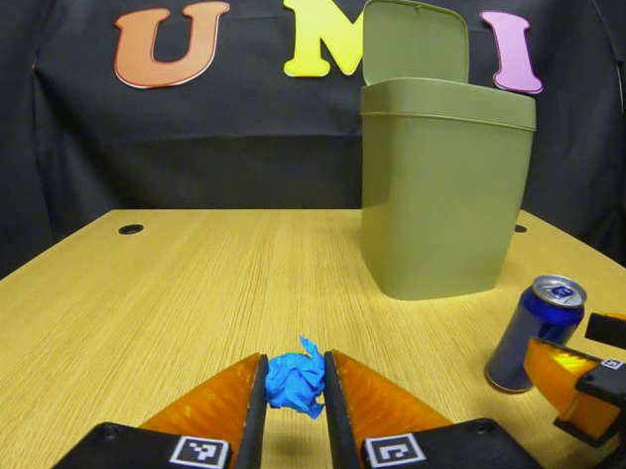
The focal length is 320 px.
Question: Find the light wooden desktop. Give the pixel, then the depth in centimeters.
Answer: (112,309), 31.0 centimeters

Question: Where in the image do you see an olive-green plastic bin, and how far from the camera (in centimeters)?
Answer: (445,189), 30.7 centimeters

